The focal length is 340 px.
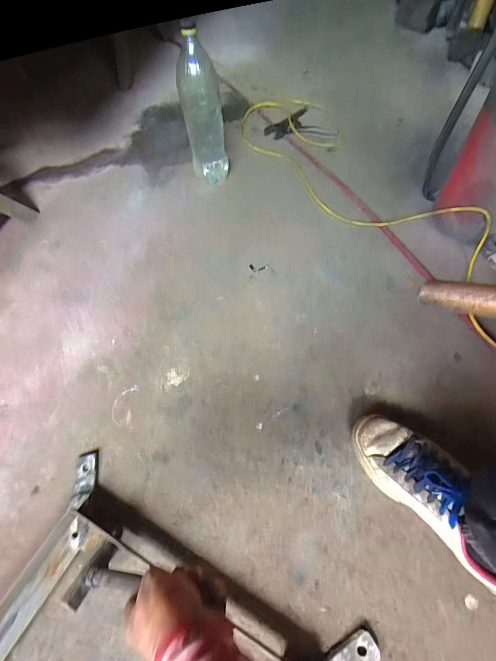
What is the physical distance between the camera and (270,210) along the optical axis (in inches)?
36.09

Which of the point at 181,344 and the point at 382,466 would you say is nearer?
the point at 382,466

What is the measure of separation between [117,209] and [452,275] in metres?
0.869

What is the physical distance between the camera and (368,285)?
2.448 ft

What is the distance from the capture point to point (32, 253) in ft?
2.857

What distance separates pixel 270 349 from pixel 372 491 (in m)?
0.291

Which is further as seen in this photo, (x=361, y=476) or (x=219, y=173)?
(x=219, y=173)

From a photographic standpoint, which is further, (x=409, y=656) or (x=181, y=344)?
(x=181, y=344)

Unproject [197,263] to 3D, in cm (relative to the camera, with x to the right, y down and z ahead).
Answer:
(-12.0, -15.8, 80.9)

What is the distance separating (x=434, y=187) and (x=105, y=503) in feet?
3.022

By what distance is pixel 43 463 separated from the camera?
57.4 cm

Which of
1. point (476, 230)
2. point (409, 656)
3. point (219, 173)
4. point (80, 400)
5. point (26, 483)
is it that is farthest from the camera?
point (219, 173)

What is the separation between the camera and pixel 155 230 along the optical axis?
864 mm

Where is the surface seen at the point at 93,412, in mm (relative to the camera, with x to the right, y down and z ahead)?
(-280, 148, 616)

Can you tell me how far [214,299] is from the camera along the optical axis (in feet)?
2.458

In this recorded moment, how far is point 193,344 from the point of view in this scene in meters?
0.692

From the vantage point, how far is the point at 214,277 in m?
0.779

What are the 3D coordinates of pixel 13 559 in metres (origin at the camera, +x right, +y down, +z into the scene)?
(-0.347, 0.338, 0.503)

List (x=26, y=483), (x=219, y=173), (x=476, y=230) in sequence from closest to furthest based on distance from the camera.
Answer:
(x=26, y=483) < (x=476, y=230) < (x=219, y=173)

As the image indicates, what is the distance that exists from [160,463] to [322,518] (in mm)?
269

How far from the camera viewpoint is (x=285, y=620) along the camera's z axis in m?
0.445

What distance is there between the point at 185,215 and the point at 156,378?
17.82 inches

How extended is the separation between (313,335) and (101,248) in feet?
1.911
